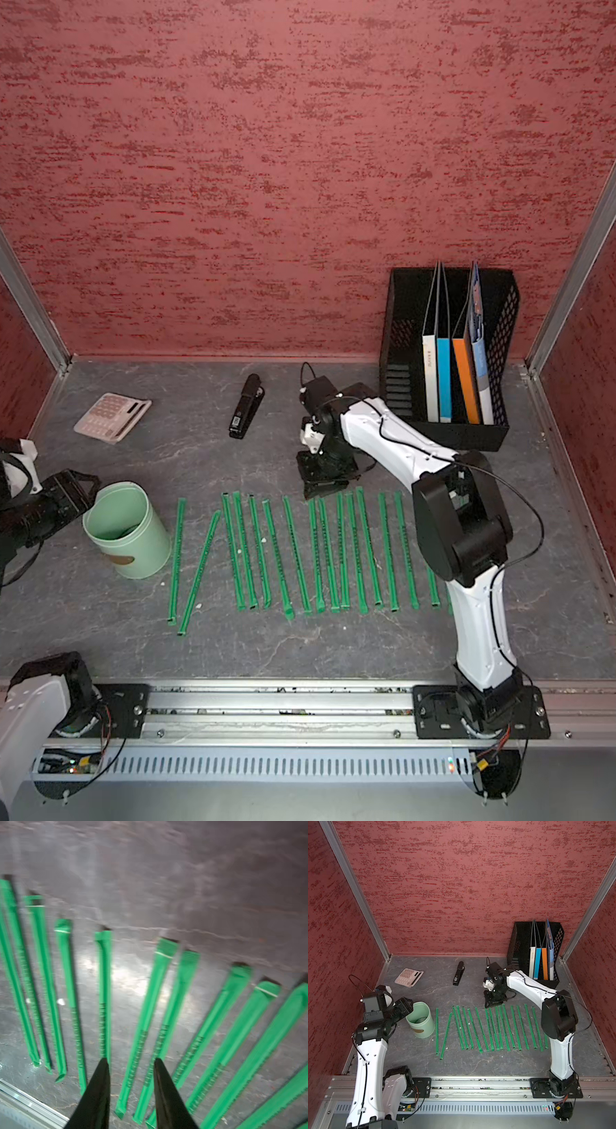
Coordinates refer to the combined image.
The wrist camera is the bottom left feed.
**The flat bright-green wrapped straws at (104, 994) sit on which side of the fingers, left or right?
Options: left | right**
left

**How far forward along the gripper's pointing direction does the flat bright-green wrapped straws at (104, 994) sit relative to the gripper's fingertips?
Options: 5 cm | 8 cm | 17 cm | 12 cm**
8 cm

